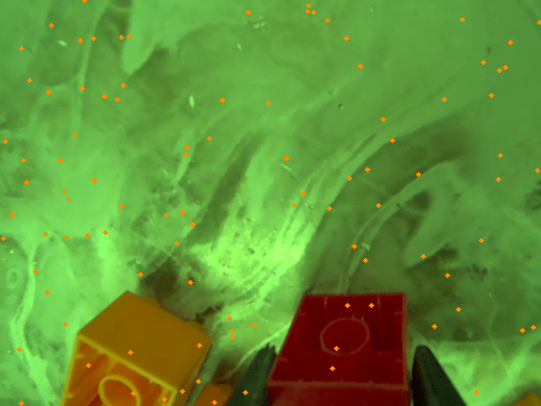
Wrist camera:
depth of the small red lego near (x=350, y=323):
9 centimetres.
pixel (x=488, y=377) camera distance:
10 centimetres.
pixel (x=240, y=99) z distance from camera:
10 centimetres.
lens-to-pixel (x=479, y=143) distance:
8 centimetres.
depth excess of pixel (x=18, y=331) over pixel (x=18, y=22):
5 centimetres.
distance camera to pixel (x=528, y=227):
8 centimetres.
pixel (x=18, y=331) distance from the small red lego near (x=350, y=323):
13 centimetres.
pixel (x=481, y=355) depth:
10 centimetres.
